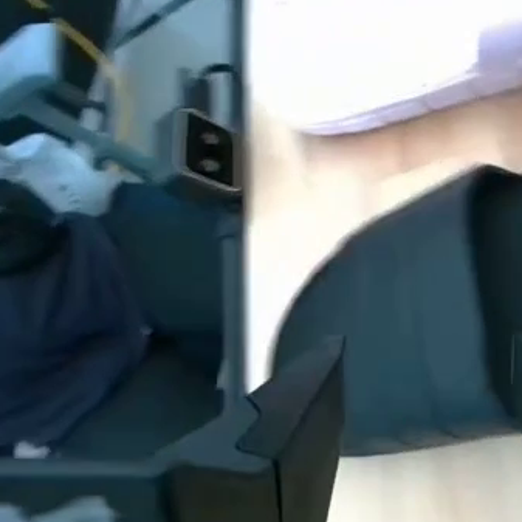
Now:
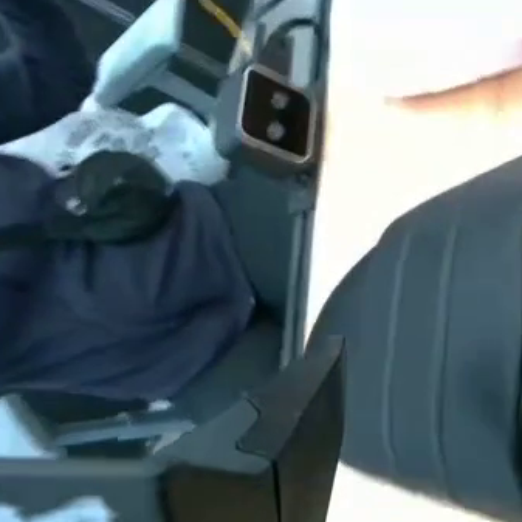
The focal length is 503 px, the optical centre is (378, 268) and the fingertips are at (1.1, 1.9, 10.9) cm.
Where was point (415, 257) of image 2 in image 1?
[374, 266]
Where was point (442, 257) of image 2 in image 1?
[397, 266]
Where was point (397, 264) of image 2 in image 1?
[356, 272]
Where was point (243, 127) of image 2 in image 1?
[185, 162]
